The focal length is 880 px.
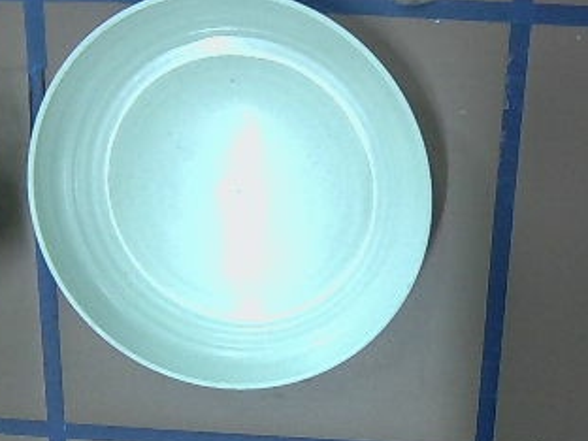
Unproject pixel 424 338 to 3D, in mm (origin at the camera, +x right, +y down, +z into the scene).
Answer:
(70, 63, 466)

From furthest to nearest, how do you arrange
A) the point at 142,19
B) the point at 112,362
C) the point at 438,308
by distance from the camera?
the point at 112,362, the point at 438,308, the point at 142,19

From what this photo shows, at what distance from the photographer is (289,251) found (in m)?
0.461

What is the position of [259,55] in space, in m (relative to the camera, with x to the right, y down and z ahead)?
(-0.016, -0.080, 0.439)

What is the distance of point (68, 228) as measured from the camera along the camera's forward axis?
46.4 centimetres

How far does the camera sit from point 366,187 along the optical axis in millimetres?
446

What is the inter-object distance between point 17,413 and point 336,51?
27.3 cm

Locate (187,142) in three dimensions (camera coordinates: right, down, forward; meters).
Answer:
(-0.053, -0.039, 0.457)

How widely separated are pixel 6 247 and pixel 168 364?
108mm

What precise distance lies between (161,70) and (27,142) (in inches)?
3.29

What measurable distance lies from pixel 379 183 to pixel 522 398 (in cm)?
14.3

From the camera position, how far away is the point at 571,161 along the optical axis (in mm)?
432

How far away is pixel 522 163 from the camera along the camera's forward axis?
1.432ft

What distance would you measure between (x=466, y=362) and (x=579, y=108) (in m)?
0.146

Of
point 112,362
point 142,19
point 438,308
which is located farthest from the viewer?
point 112,362

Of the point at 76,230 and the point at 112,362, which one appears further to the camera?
the point at 112,362

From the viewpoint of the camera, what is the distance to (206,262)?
18.49 inches

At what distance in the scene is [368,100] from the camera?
1.407 feet

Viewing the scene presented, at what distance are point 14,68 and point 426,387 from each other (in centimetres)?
26.8

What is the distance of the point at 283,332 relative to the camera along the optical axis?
1.537 ft

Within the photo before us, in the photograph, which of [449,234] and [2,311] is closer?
[449,234]

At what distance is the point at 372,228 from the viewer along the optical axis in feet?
1.469

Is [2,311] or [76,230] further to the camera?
[2,311]
